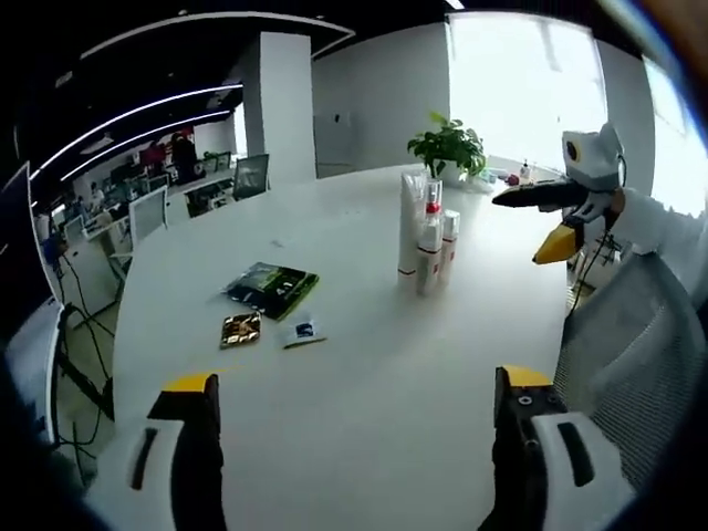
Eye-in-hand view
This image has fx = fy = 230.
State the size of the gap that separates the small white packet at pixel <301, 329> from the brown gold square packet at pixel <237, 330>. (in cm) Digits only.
2.9
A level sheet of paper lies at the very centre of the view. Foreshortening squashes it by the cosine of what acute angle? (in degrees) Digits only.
58
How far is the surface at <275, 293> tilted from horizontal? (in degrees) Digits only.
2
